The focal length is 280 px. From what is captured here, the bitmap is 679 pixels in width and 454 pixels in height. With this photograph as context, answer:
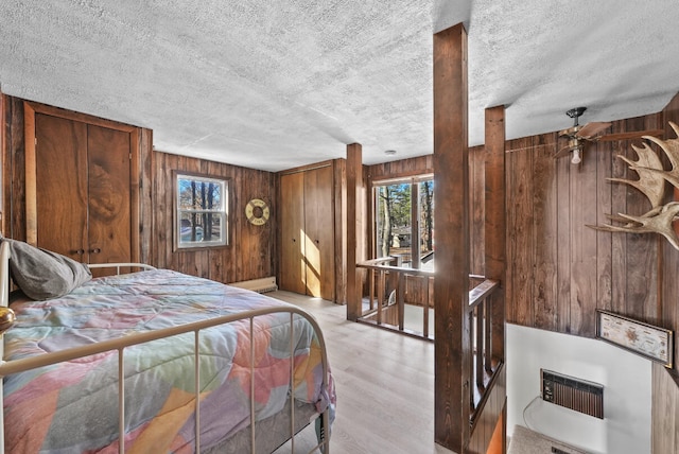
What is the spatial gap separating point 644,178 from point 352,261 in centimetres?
300

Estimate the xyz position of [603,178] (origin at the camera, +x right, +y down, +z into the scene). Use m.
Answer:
(2.83, -0.52, 2.97)

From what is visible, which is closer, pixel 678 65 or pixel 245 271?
pixel 678 65

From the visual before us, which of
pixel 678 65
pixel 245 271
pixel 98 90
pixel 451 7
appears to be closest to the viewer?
pixel 451 7

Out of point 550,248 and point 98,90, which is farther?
point 550,248

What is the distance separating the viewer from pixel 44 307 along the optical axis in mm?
1422

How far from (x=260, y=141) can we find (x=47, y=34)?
207cm

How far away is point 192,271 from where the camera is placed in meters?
4.39

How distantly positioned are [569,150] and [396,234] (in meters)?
2.52

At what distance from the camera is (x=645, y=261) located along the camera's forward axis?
2.75 meters

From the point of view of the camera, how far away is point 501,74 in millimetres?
2018

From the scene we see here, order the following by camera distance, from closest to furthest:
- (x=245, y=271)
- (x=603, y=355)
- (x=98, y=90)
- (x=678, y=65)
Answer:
(x=678, y=65) → (x=98, y=90) → (x=603, y=355) → (x=245, y=271)

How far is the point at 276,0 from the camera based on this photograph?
1365 mm

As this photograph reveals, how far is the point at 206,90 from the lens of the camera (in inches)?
89.7

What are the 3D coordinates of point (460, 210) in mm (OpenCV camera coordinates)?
(663, -90, 1509)

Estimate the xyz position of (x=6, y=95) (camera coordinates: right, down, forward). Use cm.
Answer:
(-279, -110, 232)

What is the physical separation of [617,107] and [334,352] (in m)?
3.55

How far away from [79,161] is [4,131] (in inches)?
19.4

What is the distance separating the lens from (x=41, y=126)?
2.52 meters

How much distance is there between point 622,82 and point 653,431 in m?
3.20

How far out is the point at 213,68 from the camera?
6.41 ft

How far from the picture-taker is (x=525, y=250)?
343cm
